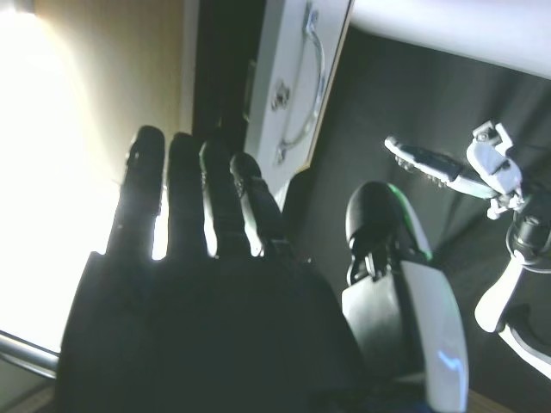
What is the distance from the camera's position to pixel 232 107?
0.211 meters

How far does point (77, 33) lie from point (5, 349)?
0.329m

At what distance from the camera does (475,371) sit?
105.6 centimetres

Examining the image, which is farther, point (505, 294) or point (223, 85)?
point (505, 294)

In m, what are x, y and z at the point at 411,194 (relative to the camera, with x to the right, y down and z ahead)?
(0.417, -0.107, 0.944)

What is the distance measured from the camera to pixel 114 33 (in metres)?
0.222

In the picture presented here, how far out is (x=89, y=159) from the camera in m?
0.295

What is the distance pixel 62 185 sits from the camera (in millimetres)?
293

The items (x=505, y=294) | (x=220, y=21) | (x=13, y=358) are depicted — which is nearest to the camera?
(x=220, y=21)

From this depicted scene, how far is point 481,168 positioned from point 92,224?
50.0 cm

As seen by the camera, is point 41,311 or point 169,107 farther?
point 41,311

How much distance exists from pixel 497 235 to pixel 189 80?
97.4 cm

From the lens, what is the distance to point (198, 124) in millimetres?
222

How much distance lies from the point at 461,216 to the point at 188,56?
93.3 centimetres

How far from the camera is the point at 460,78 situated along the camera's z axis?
761 millimetres

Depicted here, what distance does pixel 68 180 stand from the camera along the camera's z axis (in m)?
0.294

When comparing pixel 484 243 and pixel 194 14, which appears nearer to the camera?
pixel 194 14

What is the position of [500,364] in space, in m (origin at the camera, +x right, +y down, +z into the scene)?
(0.773, 0.491, 0.998)

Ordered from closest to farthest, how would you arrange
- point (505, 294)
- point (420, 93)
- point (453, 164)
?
point (453, 164)
point (505, 294)
point (420, 93)

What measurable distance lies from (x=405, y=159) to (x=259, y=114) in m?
0.305

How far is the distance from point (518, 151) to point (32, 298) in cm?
105.7

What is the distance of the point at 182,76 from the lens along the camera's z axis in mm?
208

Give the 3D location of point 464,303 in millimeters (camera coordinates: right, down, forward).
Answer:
(626, 265, 986)
